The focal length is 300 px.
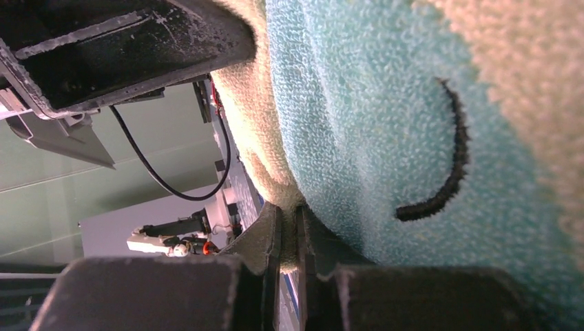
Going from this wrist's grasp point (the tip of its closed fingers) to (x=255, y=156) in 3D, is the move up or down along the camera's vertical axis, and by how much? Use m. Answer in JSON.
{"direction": "up", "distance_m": 0.021}

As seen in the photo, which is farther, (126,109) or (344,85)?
(126,109)

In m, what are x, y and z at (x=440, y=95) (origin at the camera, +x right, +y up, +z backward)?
(0.024, 0.012, -0.049)

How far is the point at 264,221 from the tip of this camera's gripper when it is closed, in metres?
0.044

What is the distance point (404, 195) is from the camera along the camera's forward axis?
0.206 feet

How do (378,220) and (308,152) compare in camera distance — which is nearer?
(378,220)

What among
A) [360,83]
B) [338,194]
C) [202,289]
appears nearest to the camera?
[202,289]

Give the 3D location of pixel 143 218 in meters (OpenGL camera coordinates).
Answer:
(-1.103, -0.384, -2.159)

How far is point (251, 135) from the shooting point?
12.1 centimetres

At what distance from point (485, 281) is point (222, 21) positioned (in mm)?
102

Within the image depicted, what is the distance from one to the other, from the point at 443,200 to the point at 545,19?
0.103 ft

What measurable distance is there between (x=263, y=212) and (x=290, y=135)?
3.1cm

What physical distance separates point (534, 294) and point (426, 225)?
0.78 inches

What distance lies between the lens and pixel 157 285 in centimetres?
3.2

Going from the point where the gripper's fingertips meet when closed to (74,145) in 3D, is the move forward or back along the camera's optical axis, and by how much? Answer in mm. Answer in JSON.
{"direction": "forward", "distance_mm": 640}

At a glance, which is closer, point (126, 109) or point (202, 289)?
point (202, 289)

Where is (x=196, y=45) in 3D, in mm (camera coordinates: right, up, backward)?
(-35, 42, -104)

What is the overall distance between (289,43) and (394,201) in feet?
0.175

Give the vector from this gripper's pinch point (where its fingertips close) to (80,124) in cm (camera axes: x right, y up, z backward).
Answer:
(-62.8, 13.8, -71.6)

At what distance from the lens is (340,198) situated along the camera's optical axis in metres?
0.089

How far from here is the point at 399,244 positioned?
70 mm

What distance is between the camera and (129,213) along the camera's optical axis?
217.4 centimetres

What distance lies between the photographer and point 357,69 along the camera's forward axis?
0.206 feet

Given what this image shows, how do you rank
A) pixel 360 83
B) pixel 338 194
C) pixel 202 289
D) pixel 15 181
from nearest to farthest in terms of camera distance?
pixel 202 289 < pixel 360 83 < pixel 338 194 < pixel 15 181

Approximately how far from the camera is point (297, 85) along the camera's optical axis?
89mm

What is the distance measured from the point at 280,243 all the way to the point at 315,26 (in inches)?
2.31

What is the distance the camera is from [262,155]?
0.396 ft
